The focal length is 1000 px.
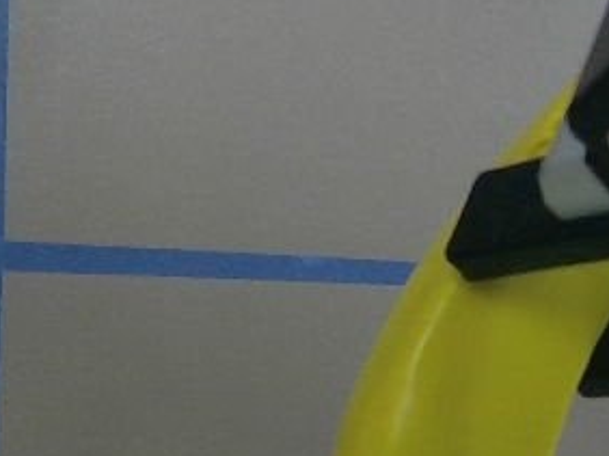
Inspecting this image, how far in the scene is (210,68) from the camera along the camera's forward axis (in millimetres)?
382

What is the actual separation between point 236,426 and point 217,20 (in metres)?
0.154

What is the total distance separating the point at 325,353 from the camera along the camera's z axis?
1.285ft

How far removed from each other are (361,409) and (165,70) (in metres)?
0.219

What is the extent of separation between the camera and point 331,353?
0.393 meters

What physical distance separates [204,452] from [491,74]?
22.3cm

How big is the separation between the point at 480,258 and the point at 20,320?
7.84 inches

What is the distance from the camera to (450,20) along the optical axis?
0.457 metres

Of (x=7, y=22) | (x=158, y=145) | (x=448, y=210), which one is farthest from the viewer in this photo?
(x=448, y=210)

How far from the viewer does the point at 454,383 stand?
0.180 meters

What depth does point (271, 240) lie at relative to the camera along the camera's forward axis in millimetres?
386

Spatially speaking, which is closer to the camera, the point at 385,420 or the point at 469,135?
the point at 385,420

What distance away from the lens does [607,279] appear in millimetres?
189

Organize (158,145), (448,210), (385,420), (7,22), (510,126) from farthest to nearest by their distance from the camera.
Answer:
(510,126) → (448,210) → (158,145) → (7,22) → (385,420)

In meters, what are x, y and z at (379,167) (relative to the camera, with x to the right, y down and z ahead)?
(0.031, -0.025, 0.420)

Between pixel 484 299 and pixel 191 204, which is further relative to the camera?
pixel 191 204

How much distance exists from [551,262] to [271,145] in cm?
23.4

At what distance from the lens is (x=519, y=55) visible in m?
0.479

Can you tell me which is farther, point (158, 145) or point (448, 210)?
point (448, 210)

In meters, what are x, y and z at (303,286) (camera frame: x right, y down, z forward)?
(0.000, 0.022, 0.391)

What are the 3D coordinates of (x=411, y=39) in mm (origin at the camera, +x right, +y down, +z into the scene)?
(48, -84, 443)

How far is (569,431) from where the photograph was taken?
0.458m

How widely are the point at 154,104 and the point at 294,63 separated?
67 millimetres
